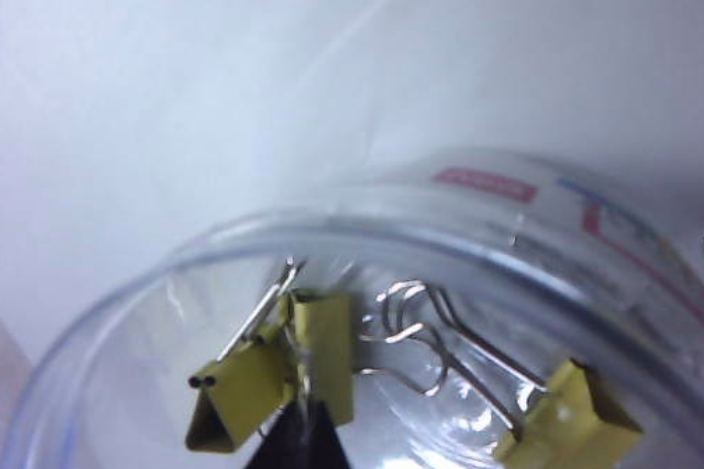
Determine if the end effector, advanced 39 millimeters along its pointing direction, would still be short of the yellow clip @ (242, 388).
Nope.
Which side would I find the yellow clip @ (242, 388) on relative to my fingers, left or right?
Left.
